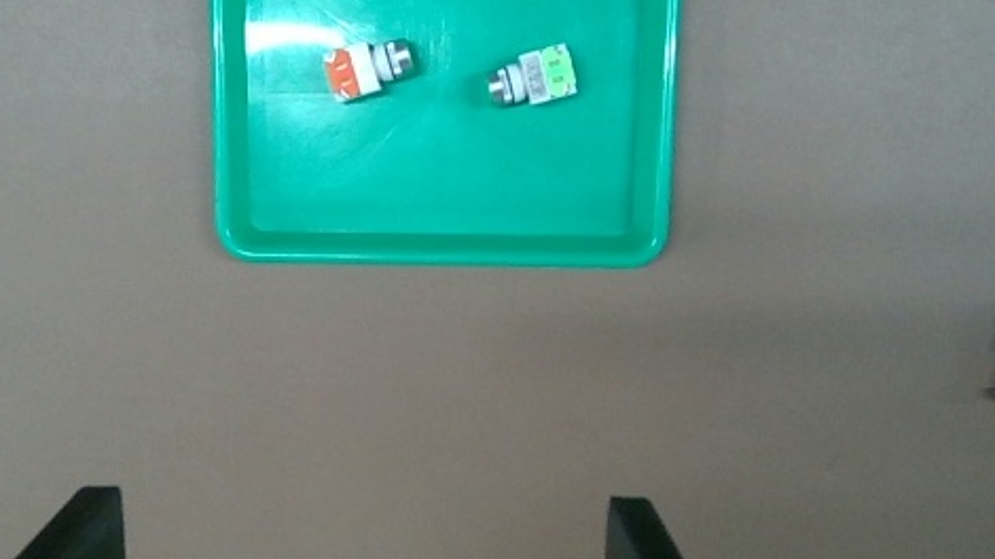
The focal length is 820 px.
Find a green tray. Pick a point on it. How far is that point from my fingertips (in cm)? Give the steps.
Where the fingertips would meet: pixel (366, 543), depth ~ 16.4 cm
Green tray: pixel (418, 172), depth ~ 63.2 cm
Ahead = object depth - fingertip depth = 63.2 - 16.4 = 46.8 cm
Right of the fingertips ~ 1.1 cm
Down from the fingertips ~ -10.9 cm
Straight-line distance = sqrt(ahead**2 + right**2 + down**2) = sqrt(46.8**2 + 1.1**2 + (-10.9)**2) = 48.1 cm
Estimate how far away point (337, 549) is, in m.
0.680
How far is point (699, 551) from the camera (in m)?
0.672
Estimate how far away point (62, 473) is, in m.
0.676
